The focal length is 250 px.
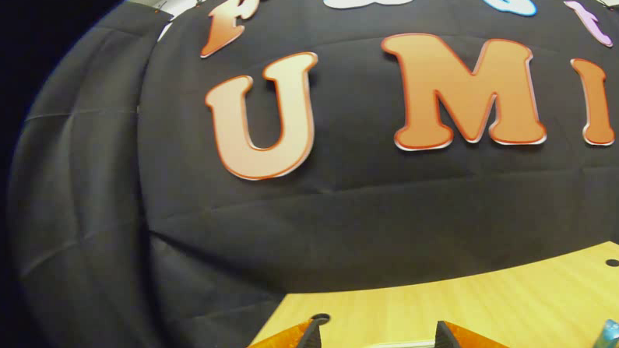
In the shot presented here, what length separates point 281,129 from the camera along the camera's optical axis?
1.877ft

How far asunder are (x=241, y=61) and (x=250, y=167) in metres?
0.329

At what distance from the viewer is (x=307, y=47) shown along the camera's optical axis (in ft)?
1.746

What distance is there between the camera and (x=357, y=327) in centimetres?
43.9

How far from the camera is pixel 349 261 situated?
0.580 m

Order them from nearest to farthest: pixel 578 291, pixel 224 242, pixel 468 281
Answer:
1. pixel 578 291
2. pixel 468 281
3. pixel 224 242

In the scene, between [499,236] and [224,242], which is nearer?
[499,236]

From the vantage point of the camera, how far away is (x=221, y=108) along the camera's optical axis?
2.029ft

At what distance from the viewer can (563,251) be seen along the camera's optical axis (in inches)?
15.98

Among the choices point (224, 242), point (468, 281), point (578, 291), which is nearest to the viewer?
point (578, 291)

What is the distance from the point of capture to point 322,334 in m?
0.442

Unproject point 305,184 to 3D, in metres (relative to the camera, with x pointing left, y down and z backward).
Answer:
(0.009, 0.027, -0.569)

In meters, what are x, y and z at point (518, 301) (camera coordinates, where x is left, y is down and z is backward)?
(-0.445, 0.308, -0.331)

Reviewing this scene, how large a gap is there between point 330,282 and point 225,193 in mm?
389

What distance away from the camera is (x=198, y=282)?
0.674 meters

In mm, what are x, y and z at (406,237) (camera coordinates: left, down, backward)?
(-223, 167, -530)

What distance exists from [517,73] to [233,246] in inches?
34.85

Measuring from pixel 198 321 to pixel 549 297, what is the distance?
102.2cm

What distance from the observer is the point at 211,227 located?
66.3cm

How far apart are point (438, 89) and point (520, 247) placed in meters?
0.507

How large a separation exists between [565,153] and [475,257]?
416mm

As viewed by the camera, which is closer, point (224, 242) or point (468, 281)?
point (468, 281)

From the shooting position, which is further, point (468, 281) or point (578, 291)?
point (468, 281)
